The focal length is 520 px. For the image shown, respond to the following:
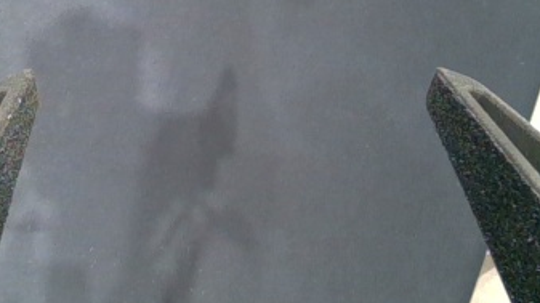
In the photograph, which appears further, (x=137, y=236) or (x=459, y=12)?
(x=459, y=12)

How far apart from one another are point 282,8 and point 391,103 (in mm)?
100

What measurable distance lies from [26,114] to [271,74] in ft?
0.75

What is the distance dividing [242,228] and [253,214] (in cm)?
1.2

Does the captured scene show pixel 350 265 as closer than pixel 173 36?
No

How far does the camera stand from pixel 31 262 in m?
0.30

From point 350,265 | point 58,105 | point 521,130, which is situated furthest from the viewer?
point 350,265

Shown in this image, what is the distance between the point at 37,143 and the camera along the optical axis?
0.940 feet

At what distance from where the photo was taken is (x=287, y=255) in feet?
1.19

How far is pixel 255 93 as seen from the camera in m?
0.33

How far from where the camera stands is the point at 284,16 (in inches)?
12.59

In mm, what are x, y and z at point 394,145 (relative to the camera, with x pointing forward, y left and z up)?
(370, -82, 5)

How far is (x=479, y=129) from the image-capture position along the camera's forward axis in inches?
4.29

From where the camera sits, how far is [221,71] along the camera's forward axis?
31.5 cm

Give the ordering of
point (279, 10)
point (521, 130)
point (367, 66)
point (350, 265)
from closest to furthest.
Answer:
point (521, 130) → point (279, 10) → point (367, 66) → point (350, 265)

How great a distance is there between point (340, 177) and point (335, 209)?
2.2 cm

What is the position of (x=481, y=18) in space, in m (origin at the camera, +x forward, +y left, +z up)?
(0.368, -0.139, 0.090)

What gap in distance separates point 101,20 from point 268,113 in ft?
0.39

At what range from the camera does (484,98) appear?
11.6 cm

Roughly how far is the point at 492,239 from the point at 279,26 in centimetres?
23.4

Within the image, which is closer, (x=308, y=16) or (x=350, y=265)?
(x=308, y=16)

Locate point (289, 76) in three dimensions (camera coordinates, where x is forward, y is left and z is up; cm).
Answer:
(33.1, -1.1, 4.8)

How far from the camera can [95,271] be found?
319 millimetres
